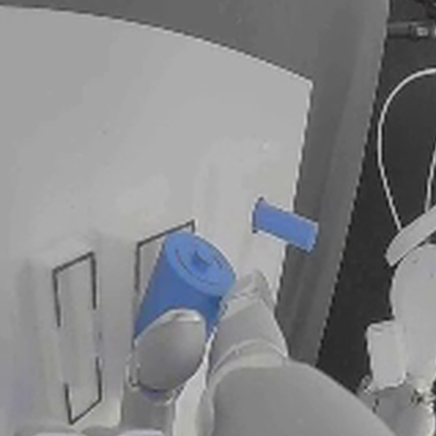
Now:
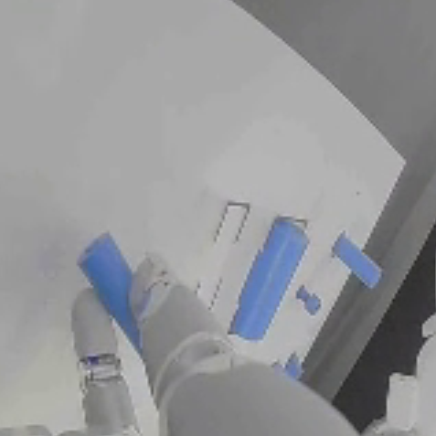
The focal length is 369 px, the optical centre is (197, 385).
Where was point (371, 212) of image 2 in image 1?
[289, 160]
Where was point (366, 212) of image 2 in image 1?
[280, 163]
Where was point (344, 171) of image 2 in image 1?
[235, 133]
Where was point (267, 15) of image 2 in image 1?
out of view
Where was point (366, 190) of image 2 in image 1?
[274, 140]
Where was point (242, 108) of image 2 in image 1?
[41, 138]
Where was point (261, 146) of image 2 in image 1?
[96, 168]
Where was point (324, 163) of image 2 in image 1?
[203, 137]
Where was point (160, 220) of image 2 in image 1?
out of view
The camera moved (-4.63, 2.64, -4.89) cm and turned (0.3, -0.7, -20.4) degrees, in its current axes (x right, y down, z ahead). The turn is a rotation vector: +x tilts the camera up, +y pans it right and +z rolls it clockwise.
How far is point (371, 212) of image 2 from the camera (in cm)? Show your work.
Same point in image 1: (289, 160)
Lens distortion: too large to triangulate
Depth by eye ≈ 33.9 cm
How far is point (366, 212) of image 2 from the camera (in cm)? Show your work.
Same point in image 1: (280, 163)
Lens distortion: too large to triangulate
Depth by eye ≈ 32.5 cm
